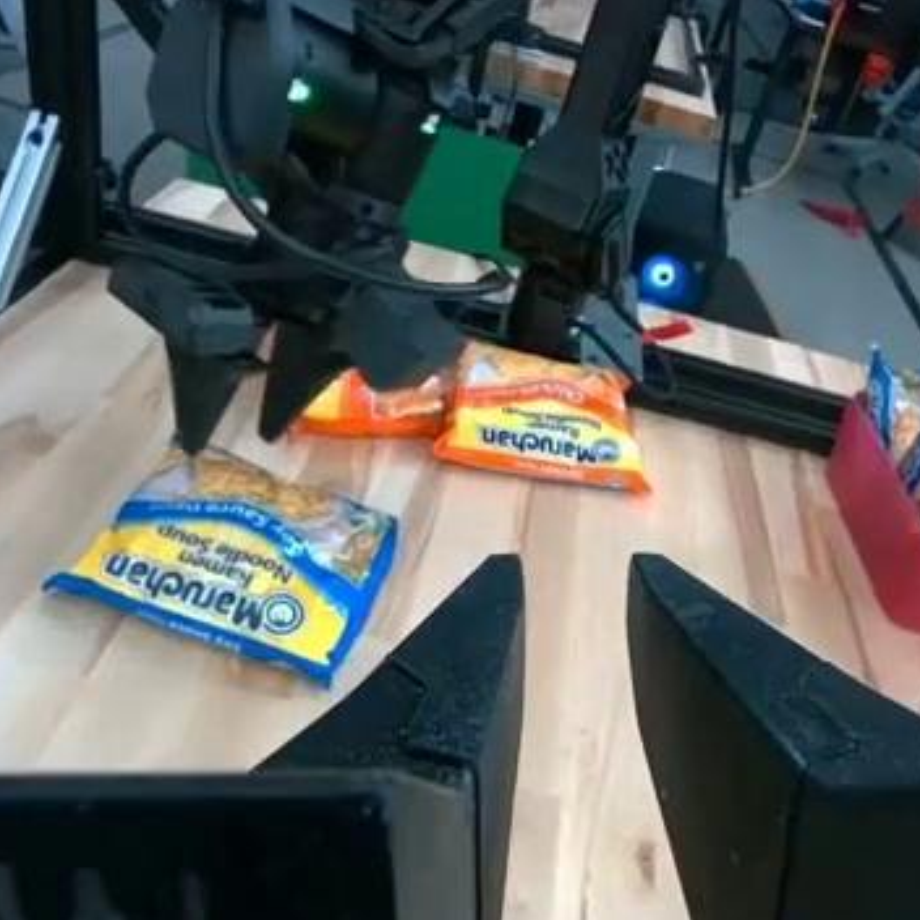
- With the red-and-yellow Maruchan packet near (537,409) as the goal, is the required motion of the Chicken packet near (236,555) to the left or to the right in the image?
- right
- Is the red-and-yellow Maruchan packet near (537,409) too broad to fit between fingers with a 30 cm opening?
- no
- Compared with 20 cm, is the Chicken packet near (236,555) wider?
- no
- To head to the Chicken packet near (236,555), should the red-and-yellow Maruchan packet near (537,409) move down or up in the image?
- down
